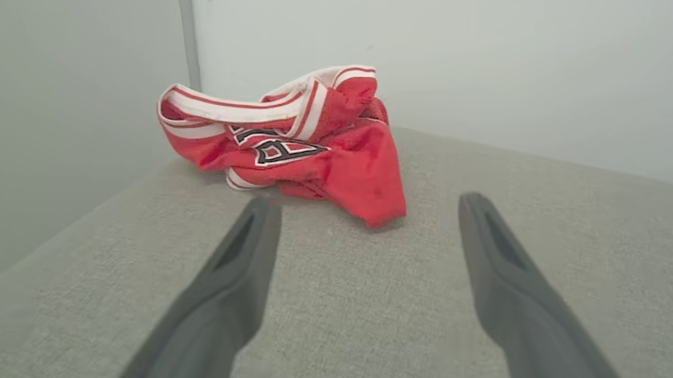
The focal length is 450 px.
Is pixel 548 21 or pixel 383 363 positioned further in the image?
pixel 548 21

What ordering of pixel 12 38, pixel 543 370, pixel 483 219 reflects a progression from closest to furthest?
1. pixel 543 370
2. pixel 483 219
3. pixel 12 38

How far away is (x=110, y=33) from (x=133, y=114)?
0.131 metres

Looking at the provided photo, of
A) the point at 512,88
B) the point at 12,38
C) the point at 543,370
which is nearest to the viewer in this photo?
the point at 543,370

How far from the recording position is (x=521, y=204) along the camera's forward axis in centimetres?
37.6

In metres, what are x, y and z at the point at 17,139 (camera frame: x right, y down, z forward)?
(-0.403, -0.063, 0.598)

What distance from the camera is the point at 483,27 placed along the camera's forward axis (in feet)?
2.076

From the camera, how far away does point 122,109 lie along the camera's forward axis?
0.741 meters

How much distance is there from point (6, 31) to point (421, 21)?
53.6 cm

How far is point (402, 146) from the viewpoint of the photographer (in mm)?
478

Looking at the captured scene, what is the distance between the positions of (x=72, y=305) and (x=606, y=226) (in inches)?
15.46

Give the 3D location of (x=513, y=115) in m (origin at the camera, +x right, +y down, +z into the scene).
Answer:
(0.276, -0.116, 0.675)

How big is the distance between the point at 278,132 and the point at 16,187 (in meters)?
0.441

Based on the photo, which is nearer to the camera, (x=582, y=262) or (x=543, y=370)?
(x=543, y=370)

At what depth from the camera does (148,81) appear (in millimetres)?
772

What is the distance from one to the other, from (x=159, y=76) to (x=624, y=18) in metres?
0.727

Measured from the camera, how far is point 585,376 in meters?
0.058

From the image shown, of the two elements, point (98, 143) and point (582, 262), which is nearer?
point (582, 262)

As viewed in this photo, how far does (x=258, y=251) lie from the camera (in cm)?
8.9

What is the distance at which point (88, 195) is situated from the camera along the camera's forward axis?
2.353 ft

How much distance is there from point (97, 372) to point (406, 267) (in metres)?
0.190

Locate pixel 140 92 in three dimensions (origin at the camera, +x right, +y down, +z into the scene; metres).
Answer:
(-0.320, -0.159, 0.763)

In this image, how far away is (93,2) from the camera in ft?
2.132
